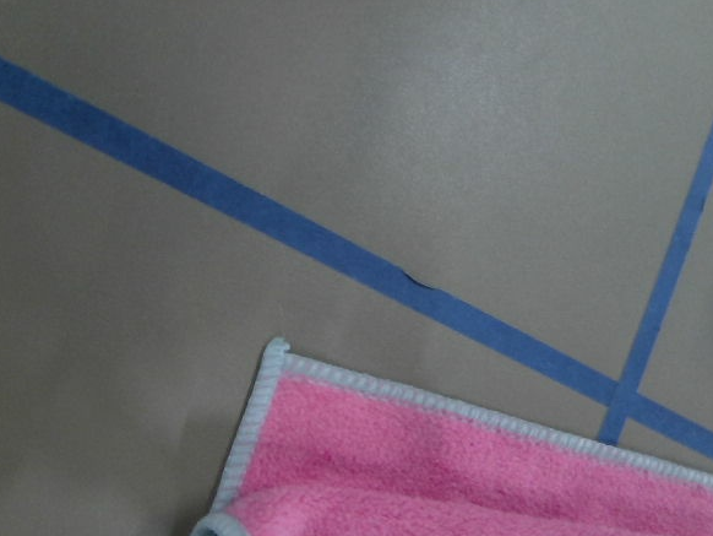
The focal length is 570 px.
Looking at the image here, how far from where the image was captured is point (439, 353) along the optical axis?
19.0 centimetres

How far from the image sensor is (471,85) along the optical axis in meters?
0.191

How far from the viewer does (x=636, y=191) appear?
0.215 metres

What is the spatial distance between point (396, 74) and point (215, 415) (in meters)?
0.119

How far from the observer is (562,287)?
20.5 centimetres

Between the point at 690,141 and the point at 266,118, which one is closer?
the point at 266,118

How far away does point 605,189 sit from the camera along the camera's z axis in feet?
0.691

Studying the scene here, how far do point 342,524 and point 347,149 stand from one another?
0.364 ft

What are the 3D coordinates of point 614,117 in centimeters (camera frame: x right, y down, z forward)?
(9.4, -5.5, 21.1)

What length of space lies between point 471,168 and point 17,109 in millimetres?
135

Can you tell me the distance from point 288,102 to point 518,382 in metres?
0.122

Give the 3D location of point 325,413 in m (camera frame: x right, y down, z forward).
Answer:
(-0.010, 0.045, 0.175)

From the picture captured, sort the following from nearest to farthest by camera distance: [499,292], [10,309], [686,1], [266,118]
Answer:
[10,309], [266,118], [499,292], [686,1]

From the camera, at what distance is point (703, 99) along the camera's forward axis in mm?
225

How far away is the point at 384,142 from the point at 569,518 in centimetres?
14.9

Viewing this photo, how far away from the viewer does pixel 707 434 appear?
9.10 inches

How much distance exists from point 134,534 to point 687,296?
214 millimetres

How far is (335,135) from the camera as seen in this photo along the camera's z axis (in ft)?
0.576

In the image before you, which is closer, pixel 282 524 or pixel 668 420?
pixel 282 524

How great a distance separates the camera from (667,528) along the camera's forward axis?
0.731 ft

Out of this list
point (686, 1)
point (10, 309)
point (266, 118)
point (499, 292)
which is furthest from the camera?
point (686, 1)

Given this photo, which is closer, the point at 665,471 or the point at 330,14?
the point at 330,14

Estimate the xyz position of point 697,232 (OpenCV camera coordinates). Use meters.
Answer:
(0.134, -0.014, 0.226)
